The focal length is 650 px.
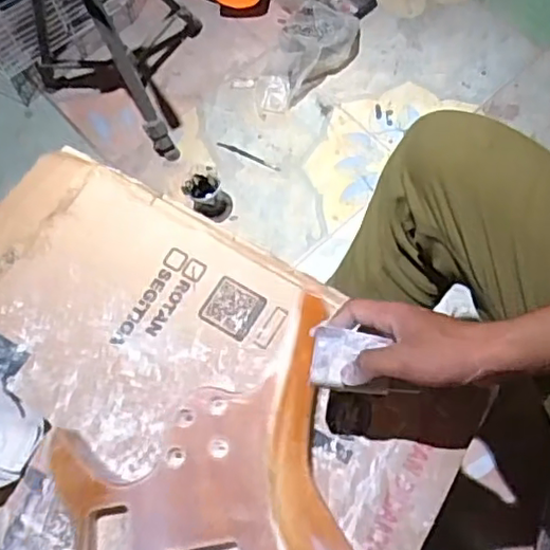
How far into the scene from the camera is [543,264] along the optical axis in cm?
50.8

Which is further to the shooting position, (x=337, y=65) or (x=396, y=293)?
(x=337, y=65)

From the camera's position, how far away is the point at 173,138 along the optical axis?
48.80 inches

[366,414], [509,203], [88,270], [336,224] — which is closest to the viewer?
[509,203]

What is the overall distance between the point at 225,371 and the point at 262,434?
85 mm

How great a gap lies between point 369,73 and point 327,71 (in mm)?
84

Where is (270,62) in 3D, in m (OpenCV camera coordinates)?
(-0.008, -0.431, 1.283)

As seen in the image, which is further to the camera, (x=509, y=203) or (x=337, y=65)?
(x=337, y=65)

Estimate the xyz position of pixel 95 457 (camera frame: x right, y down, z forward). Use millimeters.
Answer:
(-155, 159, 627)

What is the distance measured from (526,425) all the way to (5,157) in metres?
1.064

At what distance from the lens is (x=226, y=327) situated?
2.152 feet

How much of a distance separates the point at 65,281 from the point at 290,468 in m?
0.291

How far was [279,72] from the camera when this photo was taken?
4.115 feet

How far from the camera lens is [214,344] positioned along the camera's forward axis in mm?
653

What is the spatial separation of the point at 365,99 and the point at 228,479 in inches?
33.89

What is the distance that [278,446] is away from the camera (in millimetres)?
578

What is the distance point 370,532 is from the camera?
1.902 feet

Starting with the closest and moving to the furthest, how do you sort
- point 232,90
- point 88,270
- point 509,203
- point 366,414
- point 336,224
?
1. point 509,203
2. point 366,414
3. point 88,270
4. point 336,224
5. point 232,90

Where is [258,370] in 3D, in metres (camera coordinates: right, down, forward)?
(-0.012, 0.089, 0.638)

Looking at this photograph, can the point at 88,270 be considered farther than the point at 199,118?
No

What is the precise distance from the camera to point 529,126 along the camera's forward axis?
116.3cm

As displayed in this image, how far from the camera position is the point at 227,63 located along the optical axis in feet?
4.330

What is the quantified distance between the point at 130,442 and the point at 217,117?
30.23 inches
